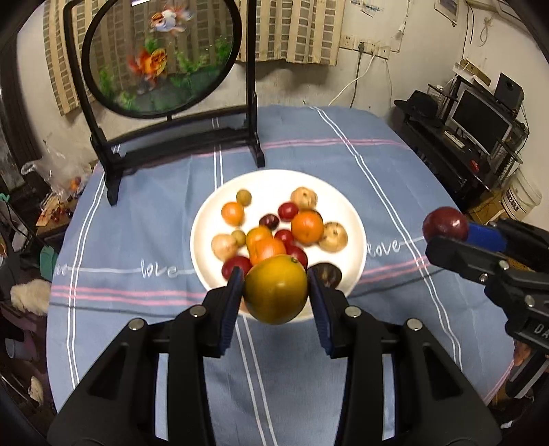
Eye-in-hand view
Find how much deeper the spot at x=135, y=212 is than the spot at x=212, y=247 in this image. ~6.6 centimeters.
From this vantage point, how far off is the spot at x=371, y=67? ~87.2 centimeters.
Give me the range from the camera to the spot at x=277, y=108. ~56.9 centimeters.
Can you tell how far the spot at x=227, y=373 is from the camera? ~20.2 centimeters.
